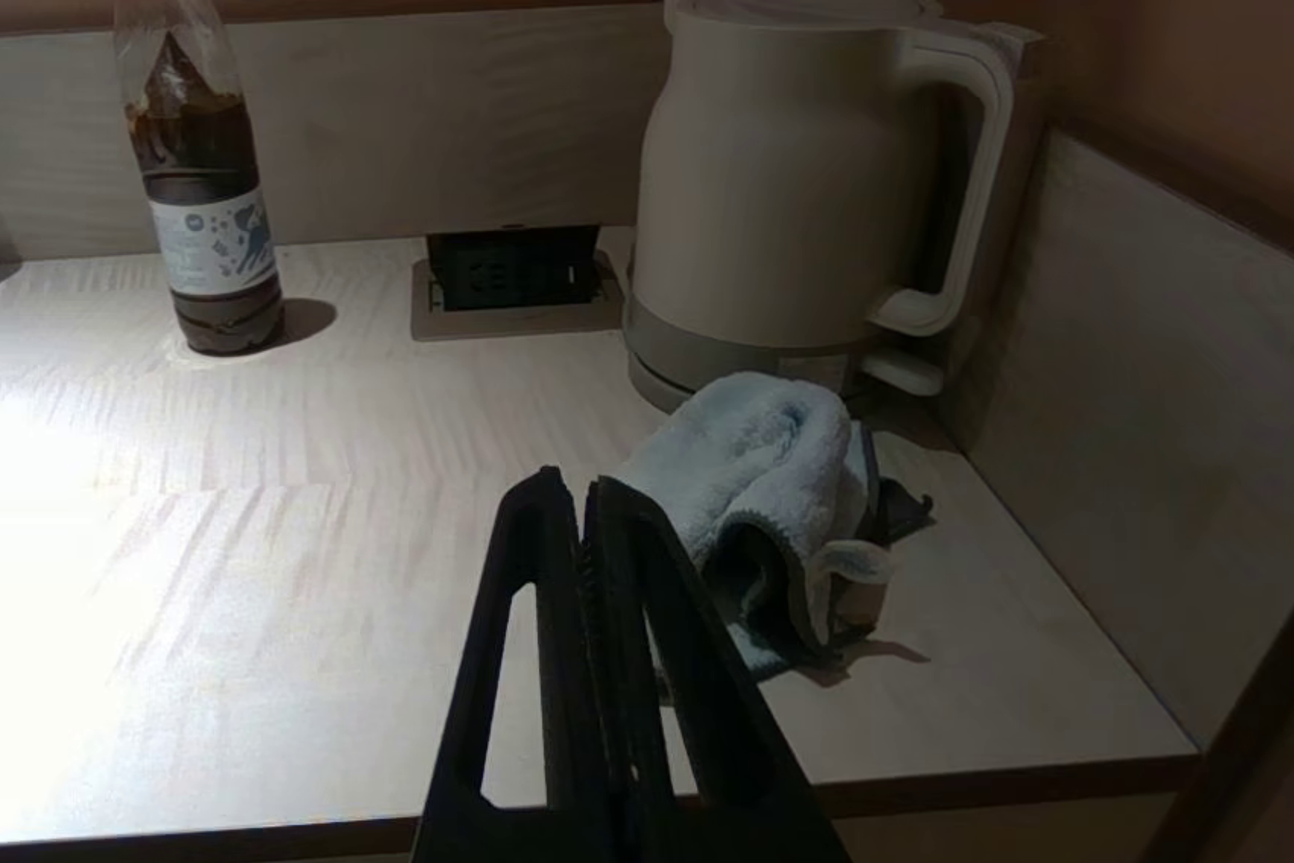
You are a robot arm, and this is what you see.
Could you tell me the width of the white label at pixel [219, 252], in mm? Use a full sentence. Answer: The estimated width of the white label at pixel [219, 252] is 61 millimeters.
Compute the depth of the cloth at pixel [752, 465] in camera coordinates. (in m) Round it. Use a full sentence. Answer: The depth of the cloth at pixel [752, 465] is 0.38 meters.
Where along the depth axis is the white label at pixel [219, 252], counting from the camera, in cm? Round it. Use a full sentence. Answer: In this image, the depth of the white label at pixel [219, 252] is roughly 55 centimeters.
